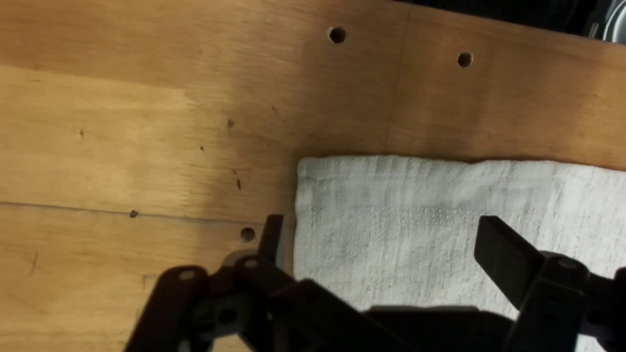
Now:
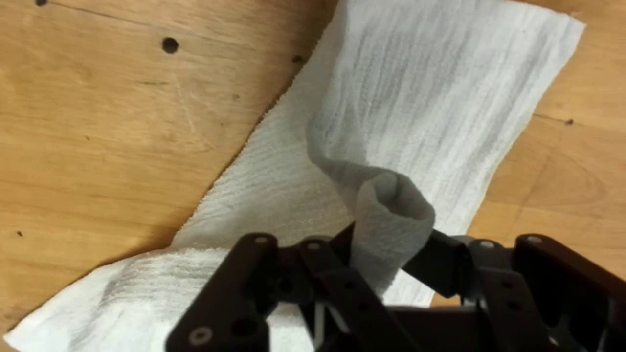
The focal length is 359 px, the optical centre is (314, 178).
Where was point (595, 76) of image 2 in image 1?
out of view
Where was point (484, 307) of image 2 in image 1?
on the gripper
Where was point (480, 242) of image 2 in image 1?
on the gripper
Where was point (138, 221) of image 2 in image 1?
out of view
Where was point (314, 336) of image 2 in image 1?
on the gripper
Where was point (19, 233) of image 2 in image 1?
out of view
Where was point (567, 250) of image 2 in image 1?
on the gripper
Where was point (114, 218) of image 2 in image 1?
out of view
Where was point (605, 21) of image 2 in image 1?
out of view
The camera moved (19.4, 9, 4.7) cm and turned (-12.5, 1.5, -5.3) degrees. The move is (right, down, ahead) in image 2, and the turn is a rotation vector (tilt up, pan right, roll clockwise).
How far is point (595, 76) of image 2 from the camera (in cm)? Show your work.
Match in image 1: out of view, so can't triangulate
Estimated depth ≈ 24.8 cm
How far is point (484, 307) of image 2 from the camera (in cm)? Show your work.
Match in image 1: it moves with the camera, so can't triangulate
Estimated depth ≈ 8.9 cm
